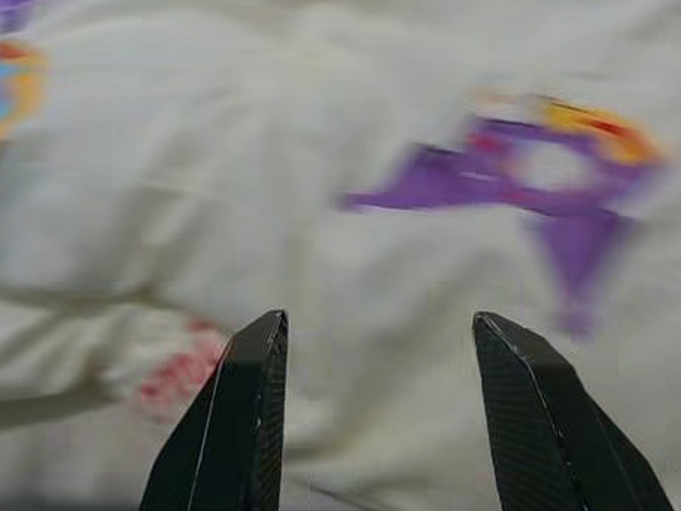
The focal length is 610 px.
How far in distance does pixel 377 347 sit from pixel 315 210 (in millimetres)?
70

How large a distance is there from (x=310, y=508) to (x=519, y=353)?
0.26 meters

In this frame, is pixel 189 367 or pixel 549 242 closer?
pixel 549 242

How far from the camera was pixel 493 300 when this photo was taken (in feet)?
0.84

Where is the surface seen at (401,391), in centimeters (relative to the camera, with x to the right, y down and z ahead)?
(2.7, 6.0, 27.1)

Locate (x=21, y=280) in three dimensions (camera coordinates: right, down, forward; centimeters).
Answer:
(-15.9, 1.3, 30.0)

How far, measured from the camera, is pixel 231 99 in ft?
1.01

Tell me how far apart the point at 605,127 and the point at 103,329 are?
26.8cm

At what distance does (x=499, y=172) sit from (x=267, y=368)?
0.686 feet

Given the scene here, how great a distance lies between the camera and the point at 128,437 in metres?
0.33

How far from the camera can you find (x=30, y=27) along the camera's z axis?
1.236 feet

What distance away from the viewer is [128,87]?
0.31m

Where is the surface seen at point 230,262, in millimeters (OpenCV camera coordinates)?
(-53, 4, 289)

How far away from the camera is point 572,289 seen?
0.25 meters

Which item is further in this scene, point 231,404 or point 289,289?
point 289,289

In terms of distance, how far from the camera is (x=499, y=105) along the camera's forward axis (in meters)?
0.29

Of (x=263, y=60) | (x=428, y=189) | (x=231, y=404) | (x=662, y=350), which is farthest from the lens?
(x=263, y=60)

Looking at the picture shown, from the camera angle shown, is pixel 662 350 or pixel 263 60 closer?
pixel 662 350

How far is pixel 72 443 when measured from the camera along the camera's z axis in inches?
13.28

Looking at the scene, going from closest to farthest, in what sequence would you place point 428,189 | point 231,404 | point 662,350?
point 231,404 → point 662,350 → point 428,189

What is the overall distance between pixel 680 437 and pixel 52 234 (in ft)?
0.97

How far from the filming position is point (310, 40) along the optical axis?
0.33 metres

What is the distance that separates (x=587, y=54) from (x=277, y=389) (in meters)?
0.28
